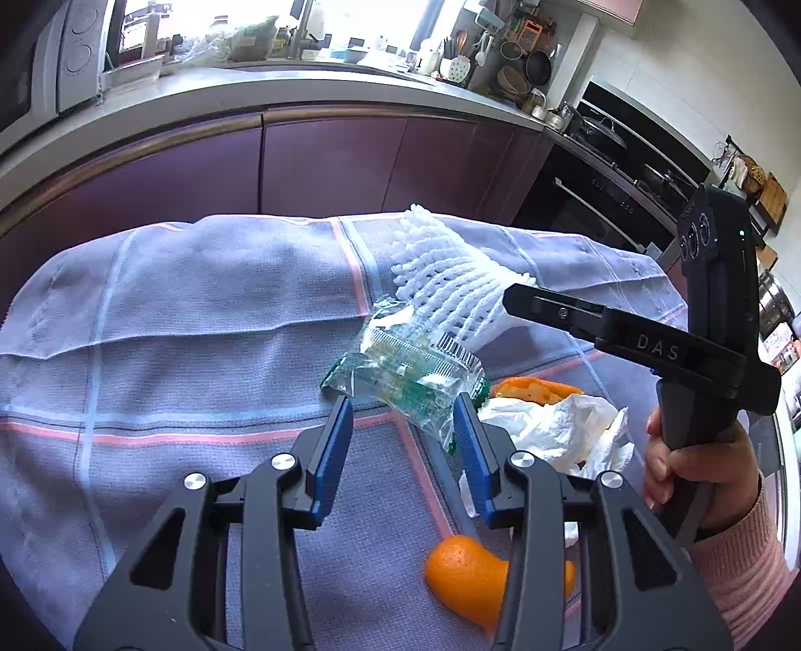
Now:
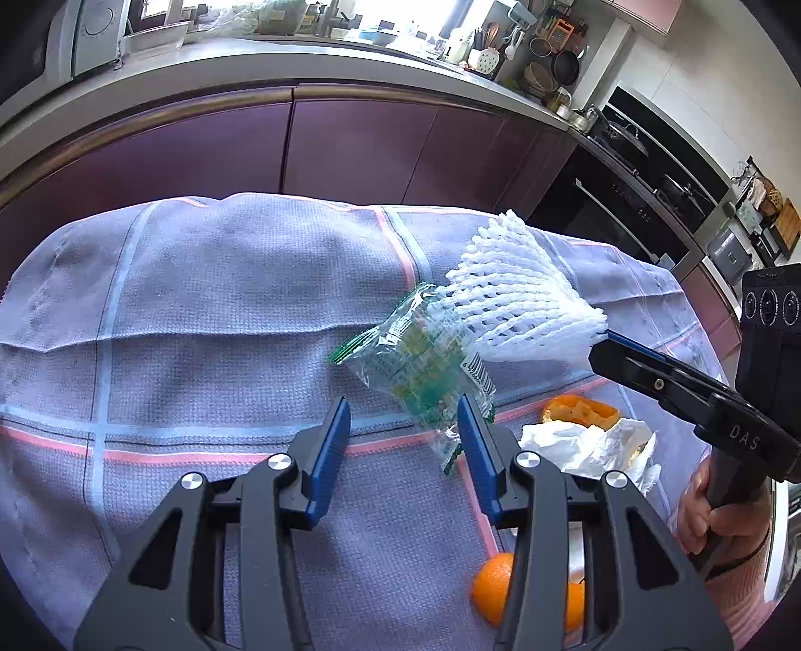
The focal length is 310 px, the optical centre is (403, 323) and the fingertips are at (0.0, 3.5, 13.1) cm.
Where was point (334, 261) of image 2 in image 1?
[288, 268]
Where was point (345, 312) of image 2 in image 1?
[297, 311]
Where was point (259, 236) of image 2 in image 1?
[223, 252]
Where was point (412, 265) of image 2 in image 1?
[360, 266]
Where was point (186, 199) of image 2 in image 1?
[163, 224]
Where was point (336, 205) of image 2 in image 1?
[296, 220]
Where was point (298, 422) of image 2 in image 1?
[255, 408]
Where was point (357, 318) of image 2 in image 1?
[307, 315]
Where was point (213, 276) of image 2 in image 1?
[184, 287]
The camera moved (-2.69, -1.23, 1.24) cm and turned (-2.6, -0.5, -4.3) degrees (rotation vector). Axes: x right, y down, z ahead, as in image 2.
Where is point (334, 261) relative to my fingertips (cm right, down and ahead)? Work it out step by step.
Match in image 1: (288, 268)
Lens distortion: too large to triangulate
Estimated depth ≈ 15.6 cm
Right of the camera ≈ -3.6 cm
Down from the camera ≈ -3.2 cm
From the fingertips = (right, down, depth) - fingertips = (-3.6, -3.2, 15.6) - (0.0, 3.5, 13.1) = (-3.6, -6.7, 2.5) cm
If I closed now, would that point be between the fingertips? no
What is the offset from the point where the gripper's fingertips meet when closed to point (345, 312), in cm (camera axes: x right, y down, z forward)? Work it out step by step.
Match in image 1: (297, 311)
Lens distortion: too large to triangulate
Estimated depth ≈ 14.7 cm
Right of the camera = (x - centre x) · depth / focal length = (345 - 403) · 14.7 / 310 = -2.8 cm
Down from the camera = (y - centre y) · depth / focal length = (312 - 323) · 14.7 / 310 = -0.5 cm
From the fingertips = (right, down, depth) - fingertips = (-2.8, -0.5, 14.7) - (0.0, 3.5, 13.1) = (-2.8, -4.0, 1.6) cm
If I closed now, would that point be between the fingertips? no
